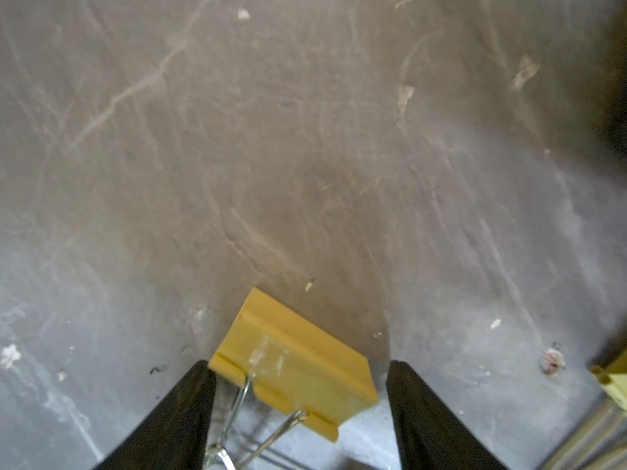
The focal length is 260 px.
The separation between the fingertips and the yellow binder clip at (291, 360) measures 13 mm.
